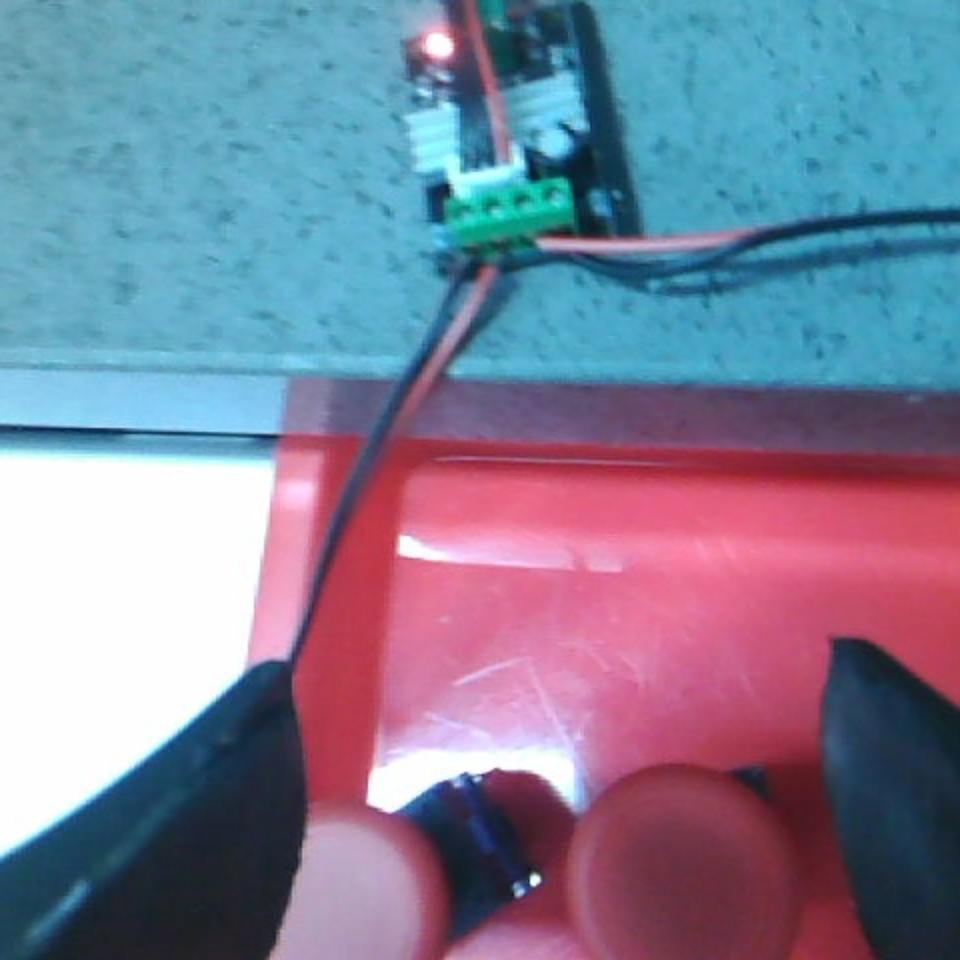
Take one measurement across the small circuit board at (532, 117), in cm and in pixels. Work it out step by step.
Physical size ≈ 3.8 cm
Endpoints: (410, 139), (613, 104)
Apparent size = √((613 - 410)² + (139 - 104)²) = 206 px
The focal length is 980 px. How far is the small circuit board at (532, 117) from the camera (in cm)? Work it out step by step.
Depth = focal length × physical size / apparent size = 980 × 3.8 / 206 = 18.1 cm
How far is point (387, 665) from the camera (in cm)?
25.7
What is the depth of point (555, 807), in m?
0.241
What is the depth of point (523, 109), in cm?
17.3
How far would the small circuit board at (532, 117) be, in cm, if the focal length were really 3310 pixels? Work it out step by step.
Depth = focal length × physical size / apparent size = 3310 × 3.8 / 206 = 61.1 cm
